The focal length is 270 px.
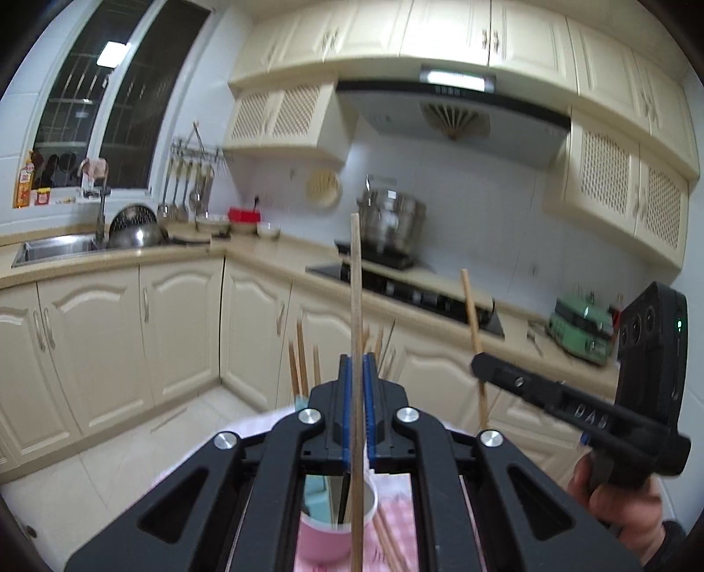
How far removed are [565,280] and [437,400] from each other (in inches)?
35.48

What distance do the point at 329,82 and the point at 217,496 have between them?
1497 mm

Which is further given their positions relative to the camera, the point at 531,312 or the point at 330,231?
the point at 330,231

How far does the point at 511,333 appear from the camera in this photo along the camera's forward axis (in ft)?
2.791

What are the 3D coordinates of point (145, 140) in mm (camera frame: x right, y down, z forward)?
(-1180, -868, 991)

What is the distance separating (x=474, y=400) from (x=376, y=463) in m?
0.854

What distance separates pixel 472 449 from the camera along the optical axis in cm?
6.5

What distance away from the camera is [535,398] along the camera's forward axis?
0.127 m

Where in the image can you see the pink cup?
(337,524)

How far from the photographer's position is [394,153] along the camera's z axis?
4.288 ft

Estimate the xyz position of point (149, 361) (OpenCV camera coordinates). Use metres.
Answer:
(-0.868, 0.284, 0.877)

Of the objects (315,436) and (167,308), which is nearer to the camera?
(315,436)

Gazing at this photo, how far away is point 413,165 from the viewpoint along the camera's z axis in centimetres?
127.8

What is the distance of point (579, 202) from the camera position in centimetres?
71.1

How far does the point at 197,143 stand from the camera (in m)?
1.242

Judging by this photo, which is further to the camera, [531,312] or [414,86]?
[531,312]

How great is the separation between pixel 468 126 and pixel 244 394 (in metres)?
1.657

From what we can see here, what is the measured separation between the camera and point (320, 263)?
3.937ft
